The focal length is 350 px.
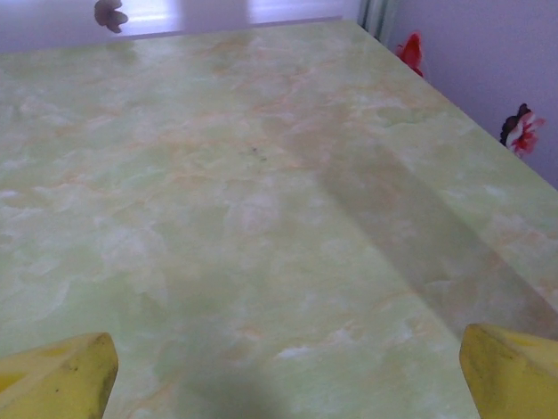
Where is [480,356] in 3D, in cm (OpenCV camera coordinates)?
(5.0, 3.6, 8.5)

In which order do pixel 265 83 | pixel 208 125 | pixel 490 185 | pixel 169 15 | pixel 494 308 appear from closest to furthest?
pixel 494 308 → pixel 490 185 → pixel 208 125 → pixel 265 83 → pixel 169 15

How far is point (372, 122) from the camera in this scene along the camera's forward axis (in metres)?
0.28

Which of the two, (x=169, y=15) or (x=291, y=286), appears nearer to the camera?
(x=291, y=286)

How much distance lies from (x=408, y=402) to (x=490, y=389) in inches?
2.91

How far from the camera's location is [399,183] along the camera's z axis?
0.23 meters

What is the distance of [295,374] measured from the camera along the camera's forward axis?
15.1cm

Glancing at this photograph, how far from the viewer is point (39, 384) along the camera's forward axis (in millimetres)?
68

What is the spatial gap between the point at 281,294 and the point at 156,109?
0.20 meters

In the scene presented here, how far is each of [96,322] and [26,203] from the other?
0.333 feet

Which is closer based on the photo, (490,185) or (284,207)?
(284,207)

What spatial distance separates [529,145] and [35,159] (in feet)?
1.30

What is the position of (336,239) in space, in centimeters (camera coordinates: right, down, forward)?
(3.4, 1.7, 20.1)

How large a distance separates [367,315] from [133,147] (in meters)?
0.20

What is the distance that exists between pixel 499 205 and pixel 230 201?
175mm

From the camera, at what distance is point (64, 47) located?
373 millimetres

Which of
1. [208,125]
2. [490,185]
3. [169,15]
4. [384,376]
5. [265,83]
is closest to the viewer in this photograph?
[384,376]

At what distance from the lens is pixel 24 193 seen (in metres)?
0.22

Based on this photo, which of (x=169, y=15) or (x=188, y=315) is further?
(x=169, y=15)

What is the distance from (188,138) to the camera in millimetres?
260

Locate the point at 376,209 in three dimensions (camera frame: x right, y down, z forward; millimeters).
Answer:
(61, 0, 218)

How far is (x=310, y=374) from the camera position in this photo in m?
0.15

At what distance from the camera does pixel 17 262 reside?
183mm
